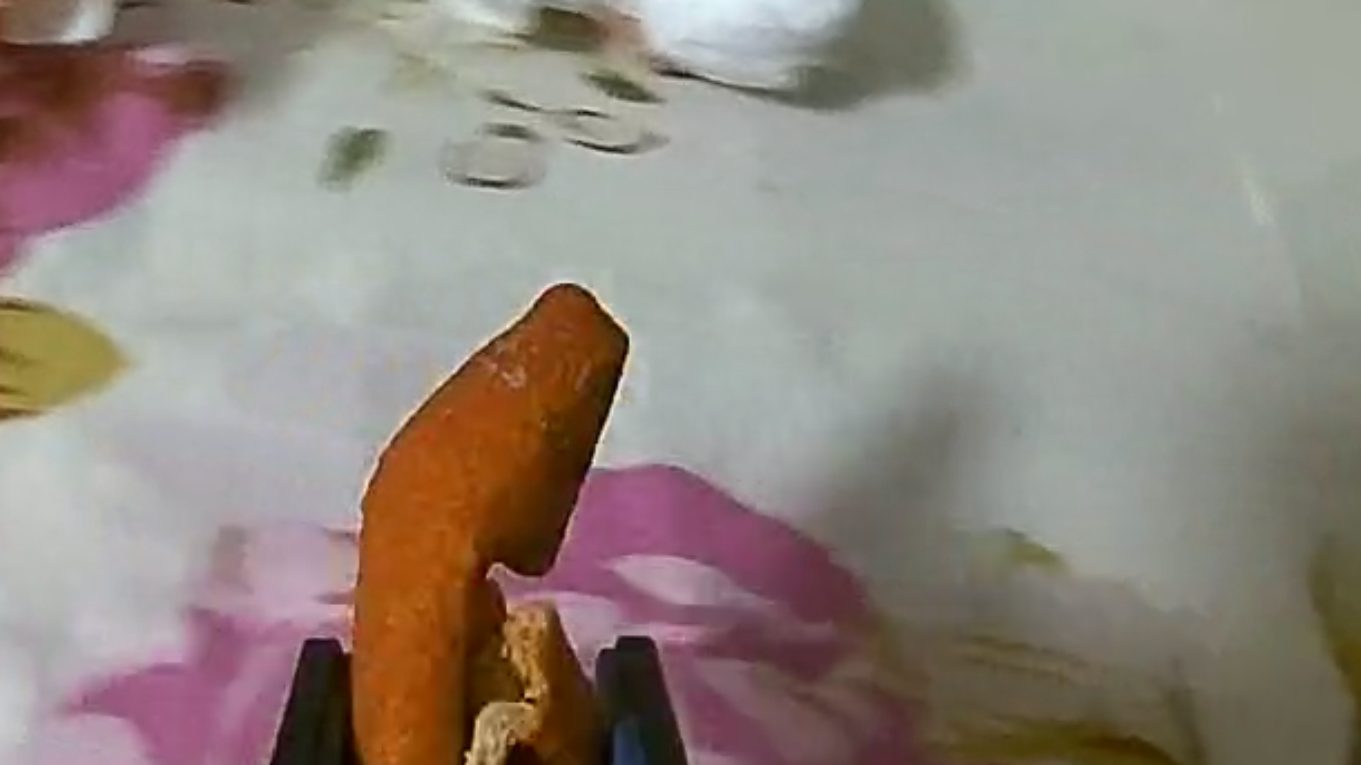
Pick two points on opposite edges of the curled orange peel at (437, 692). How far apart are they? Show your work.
Physical span ≈ 1.8 cm
Edge pixels: (349, 688), (592, 700)
Apparent span = √((592 - 349)² + (700 - 688)²) = 243 px
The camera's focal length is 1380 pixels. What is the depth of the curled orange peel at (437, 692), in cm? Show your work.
Distance = focal length · physical span / apparent span = 1380 · 1.8 / 243 = 10.2 cm
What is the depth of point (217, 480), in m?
0.190
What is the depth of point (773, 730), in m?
0.185
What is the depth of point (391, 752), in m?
0.099
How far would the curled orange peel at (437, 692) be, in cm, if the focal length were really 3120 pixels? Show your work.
Distance = focal length · physical span / apparent span = 3120 · 1.8 / 243 = 23.1 cm
